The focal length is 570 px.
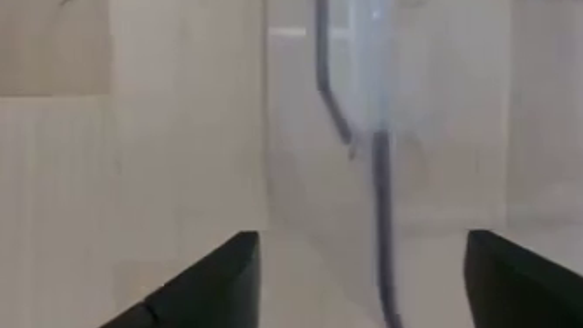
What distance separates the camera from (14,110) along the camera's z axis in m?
0.165

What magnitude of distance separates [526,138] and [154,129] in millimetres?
138

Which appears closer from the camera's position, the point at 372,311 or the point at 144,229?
the point at 144,229

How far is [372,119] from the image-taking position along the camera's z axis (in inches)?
7.73

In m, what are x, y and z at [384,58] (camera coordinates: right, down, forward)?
(0.033, -0.037, 0.196)

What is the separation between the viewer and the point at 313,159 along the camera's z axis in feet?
0.628

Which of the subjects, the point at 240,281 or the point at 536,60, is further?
the point at 536,60

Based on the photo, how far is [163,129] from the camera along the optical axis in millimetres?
177

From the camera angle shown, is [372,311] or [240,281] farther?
[372,311]

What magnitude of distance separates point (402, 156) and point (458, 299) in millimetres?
60

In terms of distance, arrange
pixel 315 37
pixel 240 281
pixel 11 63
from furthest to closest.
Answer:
1. pixel 315 37
2. pixel 11 63
3. pixel 240 281

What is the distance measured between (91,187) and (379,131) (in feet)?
0.317

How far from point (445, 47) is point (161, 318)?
0.533 feet

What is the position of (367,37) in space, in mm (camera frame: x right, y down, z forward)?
(26, -44, 193)

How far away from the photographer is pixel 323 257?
19.5 cm

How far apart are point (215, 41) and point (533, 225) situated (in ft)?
0.461

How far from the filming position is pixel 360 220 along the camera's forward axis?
7.79 inches

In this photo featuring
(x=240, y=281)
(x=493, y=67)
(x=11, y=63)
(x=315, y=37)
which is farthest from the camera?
(x=493, y=67)

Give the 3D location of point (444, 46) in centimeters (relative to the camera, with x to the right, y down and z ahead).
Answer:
(5.5, -4.3, 20.2)

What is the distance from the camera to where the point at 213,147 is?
18.2 centimetres

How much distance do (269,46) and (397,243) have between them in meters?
0.083

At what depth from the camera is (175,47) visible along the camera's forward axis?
176 mm

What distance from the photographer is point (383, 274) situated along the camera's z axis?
20.2 cm
